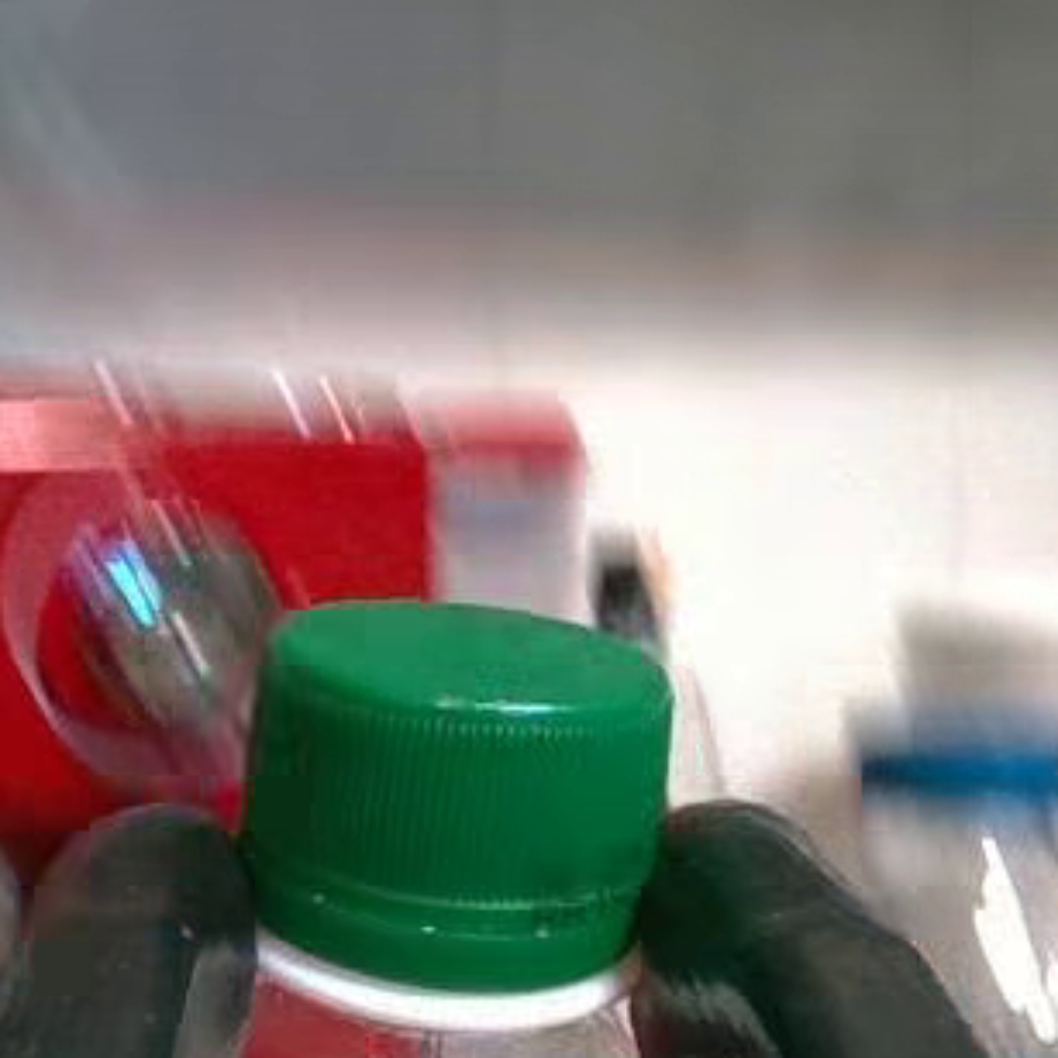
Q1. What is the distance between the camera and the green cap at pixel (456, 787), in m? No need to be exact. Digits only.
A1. 0.08

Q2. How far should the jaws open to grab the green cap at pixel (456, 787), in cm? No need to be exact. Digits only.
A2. 3

